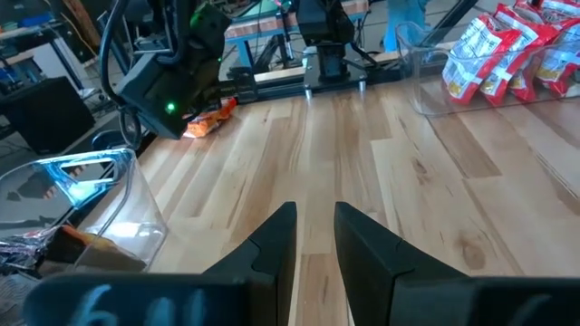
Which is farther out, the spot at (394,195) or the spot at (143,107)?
The spot at (394,195).
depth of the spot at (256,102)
63.2 cm.
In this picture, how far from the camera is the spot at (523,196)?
29.2 cm.
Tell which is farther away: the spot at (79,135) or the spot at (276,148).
The spot at (79,135).
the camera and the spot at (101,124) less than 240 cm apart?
No.
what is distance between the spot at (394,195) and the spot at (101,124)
369.4 cm.
